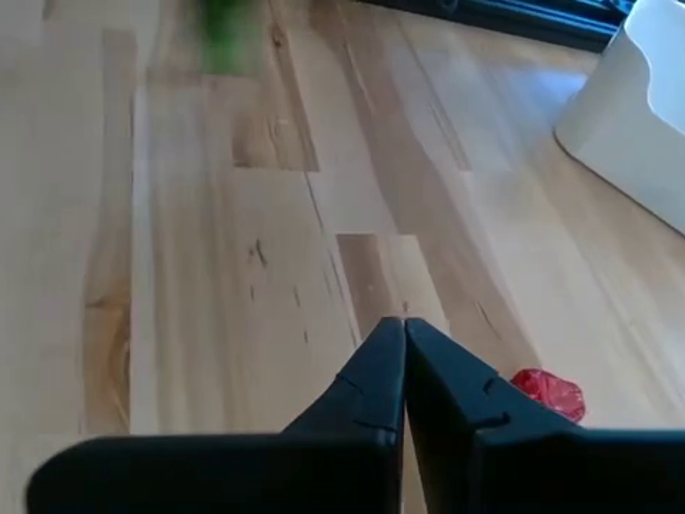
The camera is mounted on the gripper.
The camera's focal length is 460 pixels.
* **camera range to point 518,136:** 320 millimetres
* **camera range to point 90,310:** 168 millimetres
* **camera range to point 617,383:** 221 millimetres
